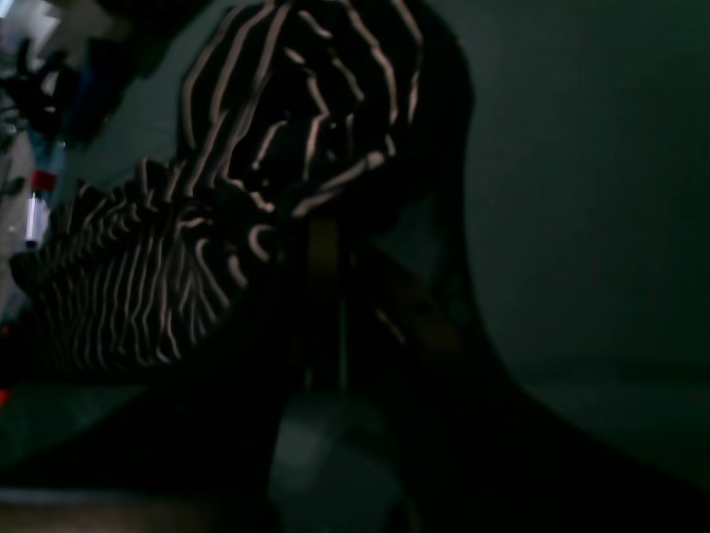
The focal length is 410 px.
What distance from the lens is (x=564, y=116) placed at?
0.21m

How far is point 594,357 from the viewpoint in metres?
0.18

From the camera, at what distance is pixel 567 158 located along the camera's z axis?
0.20 meters

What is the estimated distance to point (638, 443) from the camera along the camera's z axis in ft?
0.54

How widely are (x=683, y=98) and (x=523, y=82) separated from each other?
0.232ft

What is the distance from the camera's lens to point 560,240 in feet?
0.64

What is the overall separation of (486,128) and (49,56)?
0.81 metres

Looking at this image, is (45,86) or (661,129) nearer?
(661,129)

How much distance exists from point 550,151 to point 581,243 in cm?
5.0

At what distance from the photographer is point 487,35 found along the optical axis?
240 millimetres

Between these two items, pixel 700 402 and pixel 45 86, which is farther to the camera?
pixel 45 86

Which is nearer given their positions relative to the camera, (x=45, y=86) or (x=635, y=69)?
(x=635, y=69)

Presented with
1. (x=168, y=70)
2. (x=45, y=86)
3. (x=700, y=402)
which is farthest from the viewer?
(x=45, y=86)

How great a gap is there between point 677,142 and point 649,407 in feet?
0.36

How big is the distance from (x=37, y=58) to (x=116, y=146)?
0.34 meters

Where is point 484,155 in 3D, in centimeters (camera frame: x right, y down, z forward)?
(7.0, -6.1, 22.6)

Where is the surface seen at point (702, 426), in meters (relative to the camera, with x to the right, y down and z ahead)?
(0.129, 0.059, 0.154)

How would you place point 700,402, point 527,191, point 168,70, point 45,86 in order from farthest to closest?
point 45,86 → point 168,70 → point 527,191 → point 700,402

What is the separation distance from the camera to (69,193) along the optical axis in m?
0.61

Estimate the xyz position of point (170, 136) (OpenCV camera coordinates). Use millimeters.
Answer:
(-215, -151, 461)

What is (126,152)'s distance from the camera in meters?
0.52

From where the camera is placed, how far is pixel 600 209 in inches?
7.40
